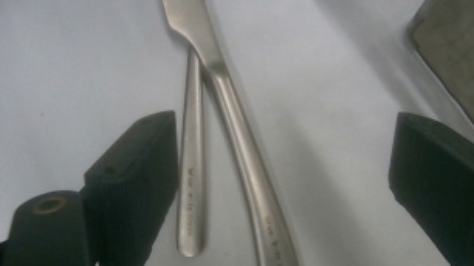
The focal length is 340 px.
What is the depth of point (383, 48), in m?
0.169
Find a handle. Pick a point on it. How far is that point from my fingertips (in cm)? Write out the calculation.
Where the fingertips would meet: pixel (280, 129), depth ≈ 11.2 cm
Handle: pixel (191, 175), depth ≈ 15.8 cm
Ahead = object depth - fingertip depth = 15.8 - 11.2 = 4.6 cm
Right of the fingertips ≈ -3.8 cm
Down from the fingertips ≈ 2.4 cm
Total distance = sqrt(ahead^2 + right^2 + down^2) = sqrt(4.6^2 + (-3.8)^2 + 2.4^2) = 6.4 cm
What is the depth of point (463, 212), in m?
0.070
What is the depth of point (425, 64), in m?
0.165
